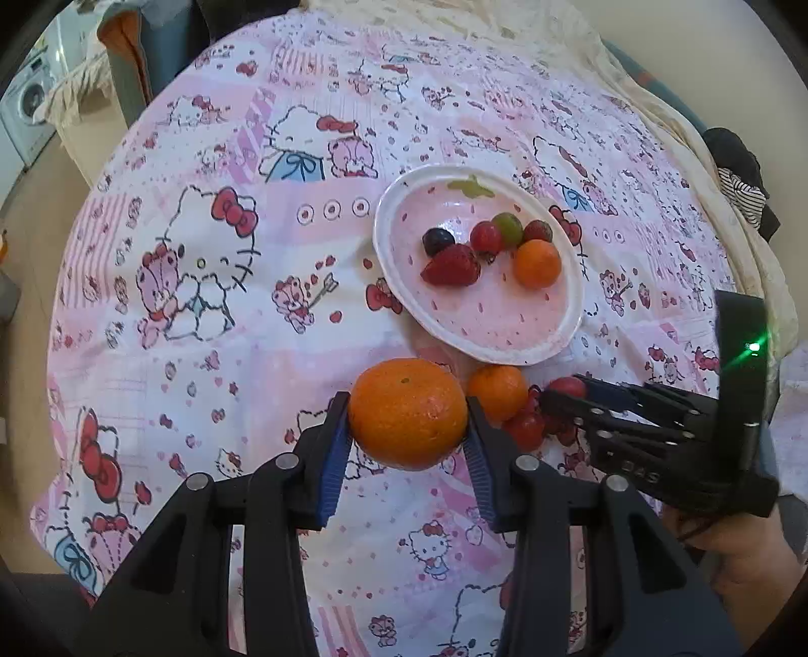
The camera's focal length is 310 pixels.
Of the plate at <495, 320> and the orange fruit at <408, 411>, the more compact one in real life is the orange fruit.
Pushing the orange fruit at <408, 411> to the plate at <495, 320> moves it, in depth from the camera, farther
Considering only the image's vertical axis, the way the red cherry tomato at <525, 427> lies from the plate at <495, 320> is down.
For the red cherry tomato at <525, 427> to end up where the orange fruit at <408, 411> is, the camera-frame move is 8.3 cm to the left, 4.4 cm up and 10.0 cm back.
